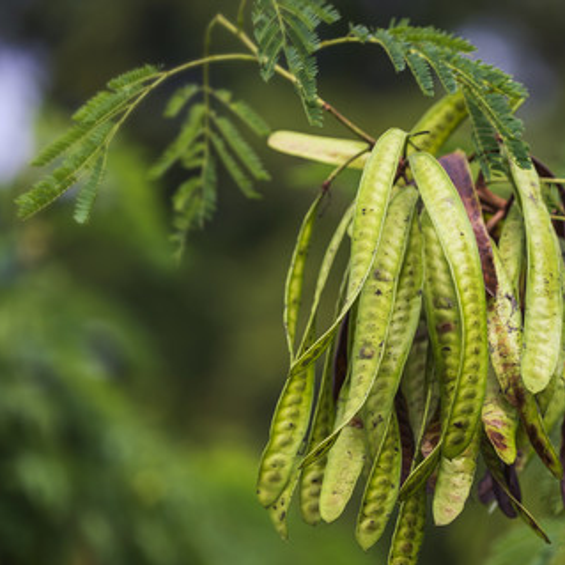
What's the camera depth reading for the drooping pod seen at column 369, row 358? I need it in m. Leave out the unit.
0.584

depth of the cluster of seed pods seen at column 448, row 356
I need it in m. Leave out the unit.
0.596

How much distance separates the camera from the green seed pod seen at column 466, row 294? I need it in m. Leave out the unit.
0.583

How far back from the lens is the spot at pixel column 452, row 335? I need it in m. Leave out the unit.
0.597

